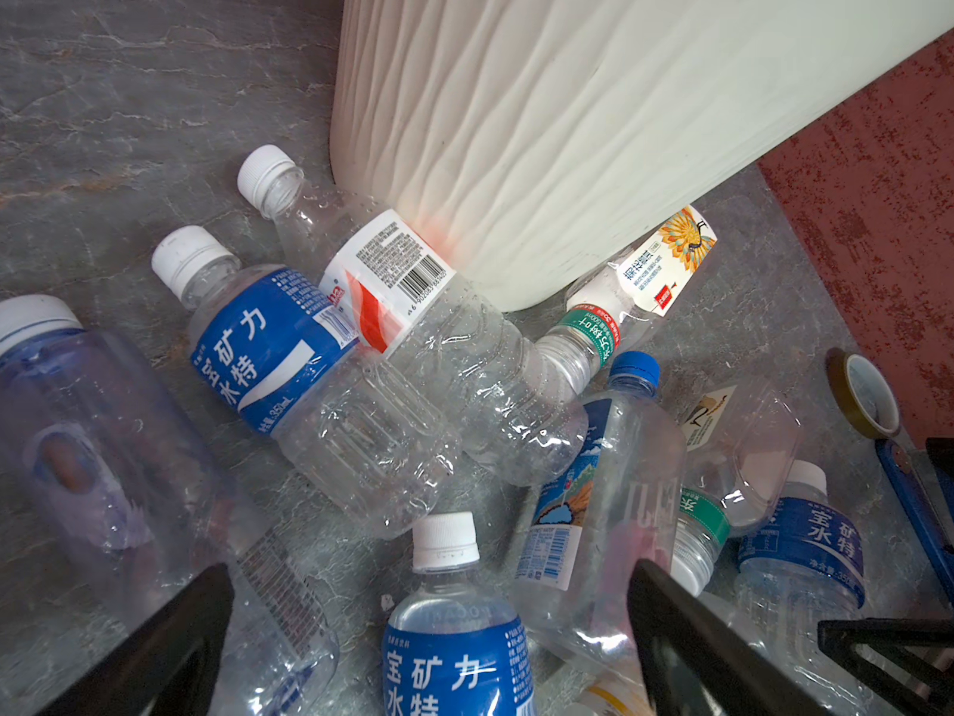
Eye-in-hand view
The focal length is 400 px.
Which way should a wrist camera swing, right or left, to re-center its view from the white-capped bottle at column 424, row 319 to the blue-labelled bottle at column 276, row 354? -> Left.
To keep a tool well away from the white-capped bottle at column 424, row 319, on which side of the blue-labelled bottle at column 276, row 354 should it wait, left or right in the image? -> Left.
